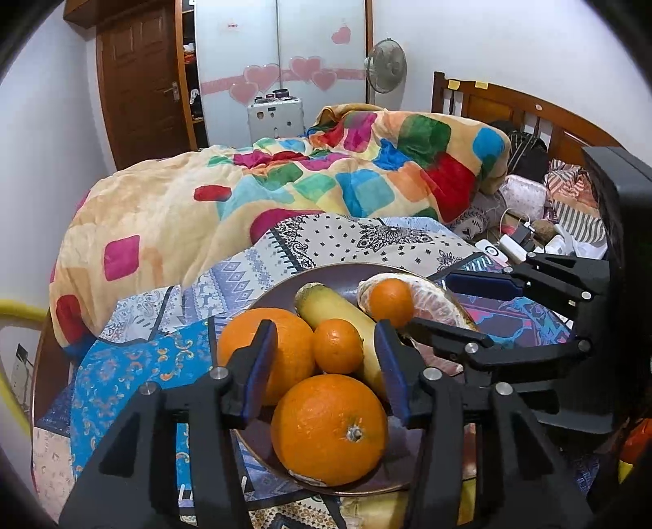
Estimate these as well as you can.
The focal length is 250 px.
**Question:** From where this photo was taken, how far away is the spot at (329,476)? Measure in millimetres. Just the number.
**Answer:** 83

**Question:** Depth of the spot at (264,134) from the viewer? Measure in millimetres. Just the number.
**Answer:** 1430

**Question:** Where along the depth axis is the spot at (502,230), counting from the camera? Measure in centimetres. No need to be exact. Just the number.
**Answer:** 62

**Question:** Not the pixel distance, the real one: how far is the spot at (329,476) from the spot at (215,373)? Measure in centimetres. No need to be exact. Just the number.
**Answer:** 7

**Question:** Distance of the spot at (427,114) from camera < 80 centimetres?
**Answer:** yes

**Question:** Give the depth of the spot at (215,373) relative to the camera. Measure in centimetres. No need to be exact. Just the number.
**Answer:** 7

